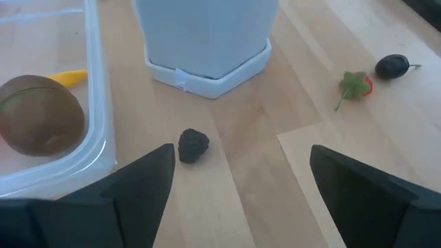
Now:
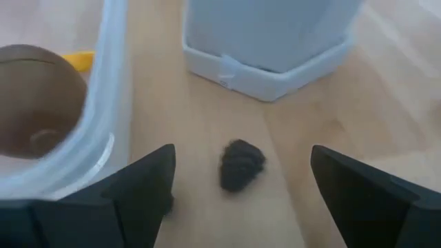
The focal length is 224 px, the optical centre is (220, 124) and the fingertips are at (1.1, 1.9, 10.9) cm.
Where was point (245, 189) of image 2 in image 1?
[198, 161]
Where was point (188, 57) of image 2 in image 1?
[151, 70]
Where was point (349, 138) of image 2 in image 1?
[269, 119]
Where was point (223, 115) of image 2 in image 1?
[180, 111]
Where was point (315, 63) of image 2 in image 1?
[243, 69]
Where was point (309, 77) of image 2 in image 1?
[242, 78]
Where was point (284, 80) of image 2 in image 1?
[222, 83]
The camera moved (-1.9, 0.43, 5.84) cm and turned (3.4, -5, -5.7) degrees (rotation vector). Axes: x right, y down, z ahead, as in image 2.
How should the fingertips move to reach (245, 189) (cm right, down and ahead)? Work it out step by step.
Same point in image 1: (198, 161)
Lens distortion: small
With the camera's turn undone = (198, 161) rotated by (-3.4, 5, 5.7) degrees = (213, 173)
Shift in x = 213 − 245 = -32 px
Pixels from centre = 213 − 220 = -7 px
Depth = (focal length × move right − pixels from centre × move ahead) / shift = (224 × (-1.9) − (-7) × 5.84) / (-32) = (-425.6 − (-40.88)) / (-32) = -384.72 / (-32) = 12.0 cm
Right of the camera = (x − centre x) × depth / focal length = (245 − 220) × 12.0 / 224 = 1.3 cm
Down from the camera = (y − centre y) × depth / focal length = (189 − 124) × 12.0 / 224 = 3.5 cm
From the fingertips = (right, down, depth) − fingertips = (1.3, 3.5, 12.0) − (1.1, 1.9, 10.9) = (0.2, 1.6, 1.1) cm
Between the fingers? no
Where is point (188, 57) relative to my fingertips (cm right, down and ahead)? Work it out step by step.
Same point in image 1: (151, 70)
Lens distortion: small
With the camera's turn undone = (151, 70) rotated by (-3.4, 5, 5.7) degrees = (177, 79)
Shift in y = 79 − 57 = 22 px
Pixels from centre = 79 − 124 = -45 px
Depth = (focal length × move down − pixels from centre × move ahead) / shift = (224 × 0.43 − (-45) × 5.84) / 22 = (96.32 − (-262.8)) / 22 = 359.12 / 22 = 16.3 cm
Right of the camera = (x − centre x) × depth / focal length = (188 − 220) × 16.3 / 224 = -2.3 cm
Down from the camera = (y − centre y) × depth / focal length = (57 − 124) × 16.3 / 224 = -4.9 cm
From the fingertips = (right, down, depth) − fingertips = (-2.3, -4.9, 16.3) − (1.1, 1.9, 10.9) = (-3.4, -6.8, 5.4) cm
Between the fingers? no
